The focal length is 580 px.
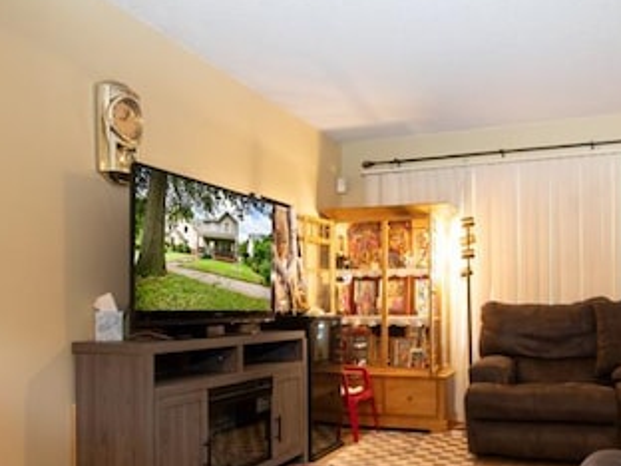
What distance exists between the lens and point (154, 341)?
2.50 metres

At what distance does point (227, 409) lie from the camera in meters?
2.77

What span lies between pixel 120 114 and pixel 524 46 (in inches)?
84.1

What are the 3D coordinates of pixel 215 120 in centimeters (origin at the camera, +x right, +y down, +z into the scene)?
(-54, -65, 363)

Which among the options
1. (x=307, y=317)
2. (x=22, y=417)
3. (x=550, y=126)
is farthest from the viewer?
(x=550, y=126)

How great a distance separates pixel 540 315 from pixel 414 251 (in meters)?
1.12

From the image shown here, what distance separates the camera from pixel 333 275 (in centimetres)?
476

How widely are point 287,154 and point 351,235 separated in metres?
0.89

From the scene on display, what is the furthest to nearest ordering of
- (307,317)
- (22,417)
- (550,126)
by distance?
(550,126)
(307,317)
(22,417)

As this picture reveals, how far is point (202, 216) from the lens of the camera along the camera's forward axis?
2.93 m

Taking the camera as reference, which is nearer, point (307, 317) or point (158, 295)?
point (158, 295)

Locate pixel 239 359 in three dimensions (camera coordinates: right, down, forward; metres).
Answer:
(-0.34, 0.63, 2.87)

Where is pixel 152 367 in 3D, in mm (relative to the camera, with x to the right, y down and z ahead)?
(-613, 539, 2332)

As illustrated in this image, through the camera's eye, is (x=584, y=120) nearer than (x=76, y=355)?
No

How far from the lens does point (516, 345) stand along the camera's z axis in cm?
379

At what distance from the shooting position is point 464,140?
15.6ft

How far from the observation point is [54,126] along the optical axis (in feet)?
8.57

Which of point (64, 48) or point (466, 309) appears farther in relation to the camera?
point (466, 309)

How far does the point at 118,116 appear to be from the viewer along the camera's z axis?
9.25ft

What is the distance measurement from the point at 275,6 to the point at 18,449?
2.21 meters

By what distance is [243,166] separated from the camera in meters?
3.87

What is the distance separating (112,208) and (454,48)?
1.99 m

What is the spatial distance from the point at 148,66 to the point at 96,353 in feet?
4.89
